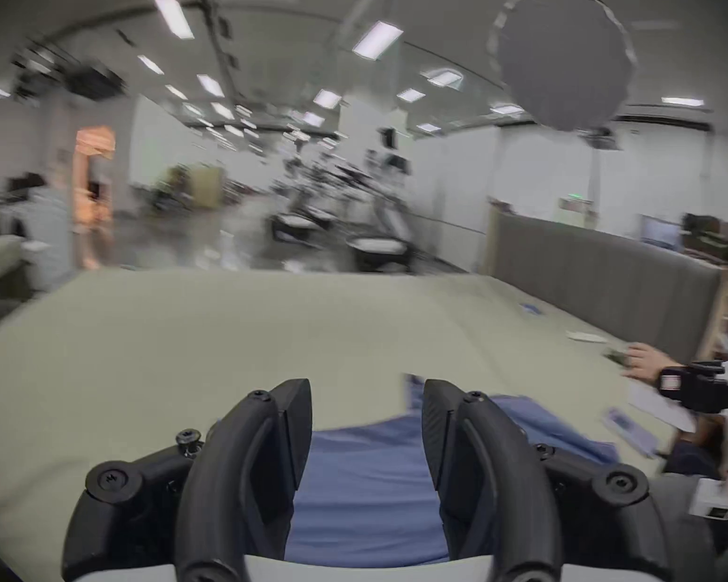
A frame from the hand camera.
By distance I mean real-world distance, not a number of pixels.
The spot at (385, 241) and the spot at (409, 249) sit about 0.9 feet from each other.
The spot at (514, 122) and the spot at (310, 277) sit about 30.0 feet from each other.
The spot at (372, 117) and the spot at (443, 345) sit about 21.0 feet from each other.
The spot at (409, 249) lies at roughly 9.1 feet from the camera.
